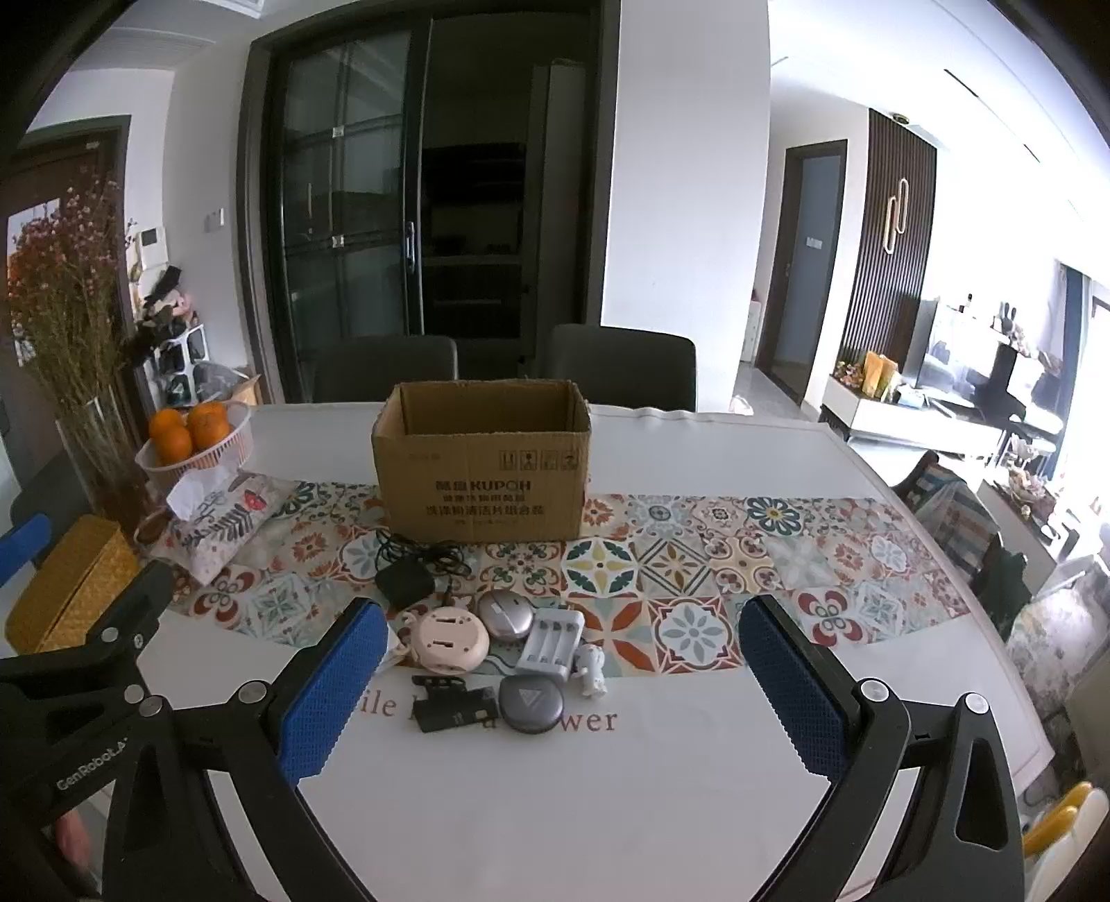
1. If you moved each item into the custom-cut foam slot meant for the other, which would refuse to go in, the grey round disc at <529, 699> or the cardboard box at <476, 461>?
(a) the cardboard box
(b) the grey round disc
(a) the cardboard box
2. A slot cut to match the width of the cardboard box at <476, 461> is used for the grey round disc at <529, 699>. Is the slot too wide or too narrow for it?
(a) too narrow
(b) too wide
(b) too wide
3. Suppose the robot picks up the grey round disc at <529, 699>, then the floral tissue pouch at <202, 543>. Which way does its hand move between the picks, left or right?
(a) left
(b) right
(a) left
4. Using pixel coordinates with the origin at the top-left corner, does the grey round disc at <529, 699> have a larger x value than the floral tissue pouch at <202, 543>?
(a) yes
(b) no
(a) yes
